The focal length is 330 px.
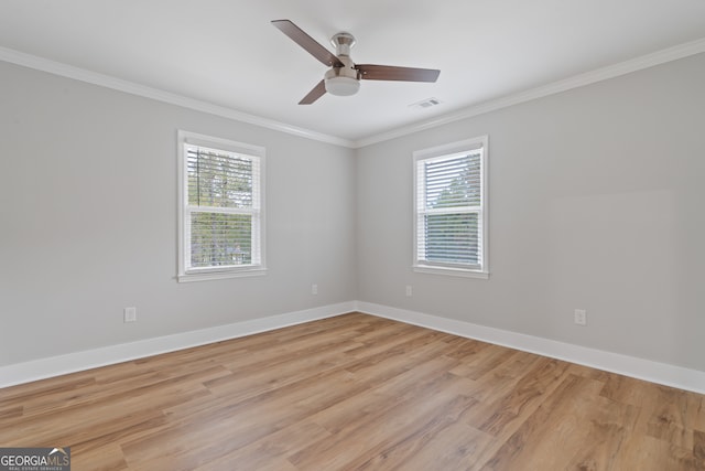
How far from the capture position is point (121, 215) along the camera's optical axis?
3043 mm

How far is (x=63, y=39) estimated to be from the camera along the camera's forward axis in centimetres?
238

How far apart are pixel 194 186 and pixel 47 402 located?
212cm

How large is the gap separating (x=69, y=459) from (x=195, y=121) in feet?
9.80

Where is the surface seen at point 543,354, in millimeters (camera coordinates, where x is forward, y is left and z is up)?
(3139, -1828, -1138)

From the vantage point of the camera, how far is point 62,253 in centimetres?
276

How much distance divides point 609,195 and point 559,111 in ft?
2.97

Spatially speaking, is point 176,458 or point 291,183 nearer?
point 176,458

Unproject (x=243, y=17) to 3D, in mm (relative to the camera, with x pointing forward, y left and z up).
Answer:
(2143, 708, 1424)

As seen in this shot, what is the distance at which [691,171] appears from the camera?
97.2 inches

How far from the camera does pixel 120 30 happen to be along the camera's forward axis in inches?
89.7

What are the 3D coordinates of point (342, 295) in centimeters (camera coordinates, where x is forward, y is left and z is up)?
(489, 16, -89)

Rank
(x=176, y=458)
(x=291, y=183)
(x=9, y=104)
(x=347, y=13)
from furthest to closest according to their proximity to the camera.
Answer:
(x=291, y=183) > (x=9, y=104) > (x=347, y=13) > (x=176, y=458)

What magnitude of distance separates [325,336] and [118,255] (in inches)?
87.2

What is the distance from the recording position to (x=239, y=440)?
1.86 meters

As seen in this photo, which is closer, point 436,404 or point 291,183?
point 436,404

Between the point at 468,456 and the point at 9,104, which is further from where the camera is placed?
the point at 9,104

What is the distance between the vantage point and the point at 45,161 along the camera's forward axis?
8.84ft

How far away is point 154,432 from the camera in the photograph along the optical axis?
1928 millimetres

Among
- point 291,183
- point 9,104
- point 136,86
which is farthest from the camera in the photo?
point 291,183

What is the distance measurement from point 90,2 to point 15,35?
33.7 inches

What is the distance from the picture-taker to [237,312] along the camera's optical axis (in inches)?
150

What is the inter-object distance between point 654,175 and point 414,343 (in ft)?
8.37
